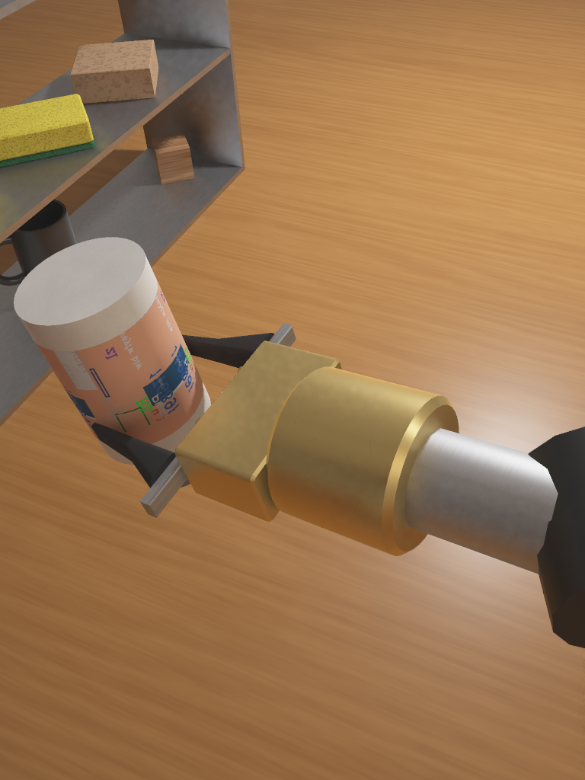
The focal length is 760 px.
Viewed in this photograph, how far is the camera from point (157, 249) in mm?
909

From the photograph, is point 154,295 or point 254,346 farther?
point 254,346

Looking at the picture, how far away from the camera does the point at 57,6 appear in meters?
1.538

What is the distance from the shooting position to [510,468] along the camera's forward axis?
27.2cm

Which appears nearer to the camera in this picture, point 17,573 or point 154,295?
point 154,295

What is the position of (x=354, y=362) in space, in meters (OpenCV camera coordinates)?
(0.063, -0.027, 0.766)

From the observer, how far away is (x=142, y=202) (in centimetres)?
98.6

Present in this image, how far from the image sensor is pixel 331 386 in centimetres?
30.4

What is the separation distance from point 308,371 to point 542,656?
1.098 feet

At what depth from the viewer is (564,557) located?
0.246 metres

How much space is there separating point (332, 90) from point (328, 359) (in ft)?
3.230

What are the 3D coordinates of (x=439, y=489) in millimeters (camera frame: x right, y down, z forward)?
(54, 37, 278)

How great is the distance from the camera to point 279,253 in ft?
2.966

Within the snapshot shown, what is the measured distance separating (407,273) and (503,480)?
2.035ft

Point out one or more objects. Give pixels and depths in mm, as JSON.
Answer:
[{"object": "bottle", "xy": [113, 342], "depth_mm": 327}]

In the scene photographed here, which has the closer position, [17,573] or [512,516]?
[512,516]

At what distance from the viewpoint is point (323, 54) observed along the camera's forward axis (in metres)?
1.307

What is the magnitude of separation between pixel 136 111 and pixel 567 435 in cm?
68.3
